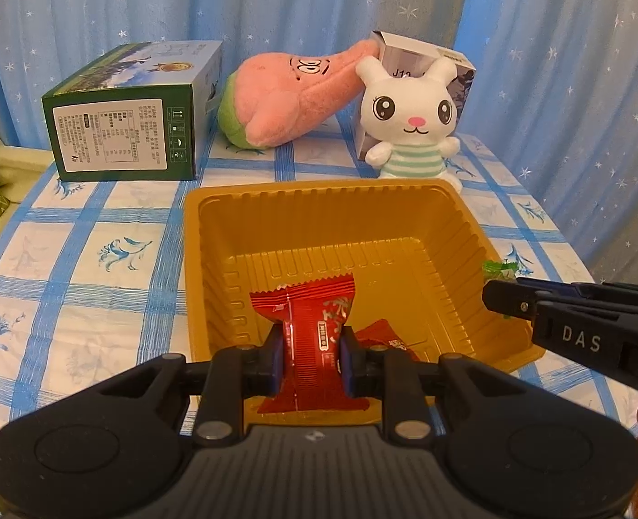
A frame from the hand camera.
In three-dimensional space, how far apart are pixel column 42, row 206 and pixel column 73, row 188? Report lengths in millimeters. Digits only.
51

In this picture, how far from the camera is pixel column 220, row 469? Report lengths in millimeters. Digits only.
49

Distance between pixel column 218, row 323 and pixel column 407, row 202 please
Report lengths in millimeters. Digits only.
223

what depth is pixel column 424, row 168 at
Report lengths in millimeters. Digits only.
389

